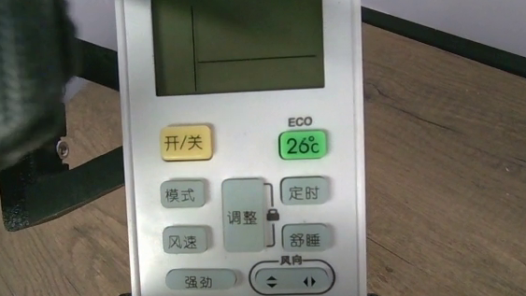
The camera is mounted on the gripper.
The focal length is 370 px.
<question>Sorting the yellow button at [183, 143] and the green button at [299, 145] by pixel x in ascending order, which comes first, the green button at [299, 145] or the yellow button at [183, 143]?</question>
<answer>the yellow button</answer>
<question>If I want to set a napkin beside the yellow button at [183, 143] on the side away from the green button at [299, 145], which side of the yellow button at [183, 143] is that in the image, left or right?</question>
<answer>left</answer>
